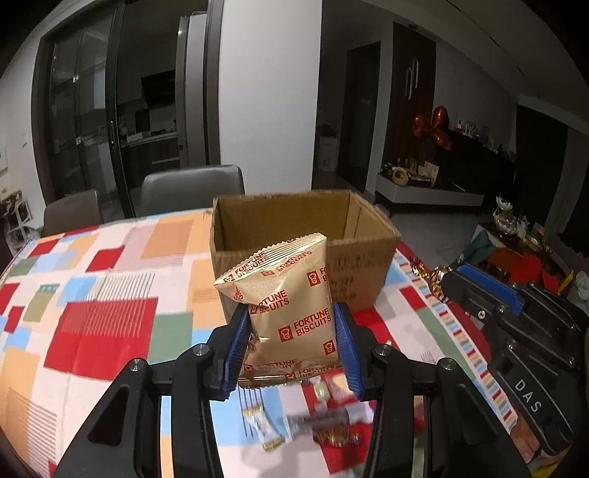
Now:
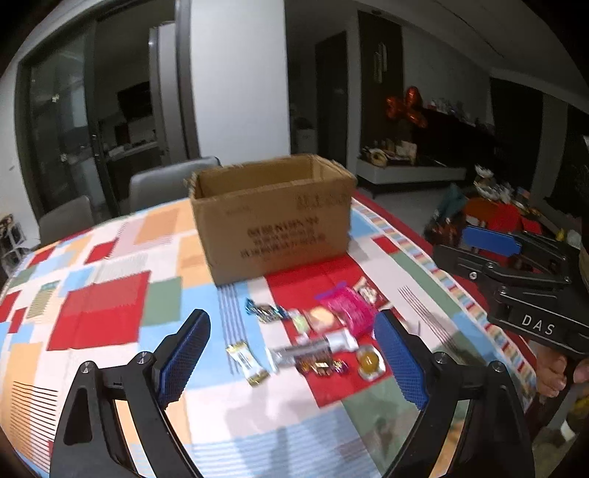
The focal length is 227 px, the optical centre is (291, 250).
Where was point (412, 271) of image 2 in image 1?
[435, 331]
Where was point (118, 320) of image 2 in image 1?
[121, 353]
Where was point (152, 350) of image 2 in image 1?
hidden
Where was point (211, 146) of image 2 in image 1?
[232, 148]
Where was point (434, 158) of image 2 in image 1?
[455, 182]
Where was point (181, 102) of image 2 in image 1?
[205, 97]
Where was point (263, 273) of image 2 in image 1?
hidden
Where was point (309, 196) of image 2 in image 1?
[350, 256]
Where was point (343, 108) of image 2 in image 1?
[369, 121]
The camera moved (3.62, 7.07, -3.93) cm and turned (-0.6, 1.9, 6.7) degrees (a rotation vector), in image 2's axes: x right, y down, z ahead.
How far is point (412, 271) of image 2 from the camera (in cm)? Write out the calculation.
In image 1: (435, 331)
Lens distortion: too large to triangulate
Depth by eye ≈ 35.7 cm
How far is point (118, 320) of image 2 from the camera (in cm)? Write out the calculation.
In image 1: (121, 353)
Lens distortion: too large to triangulate
Depth by eye ≈ 27.9 cm
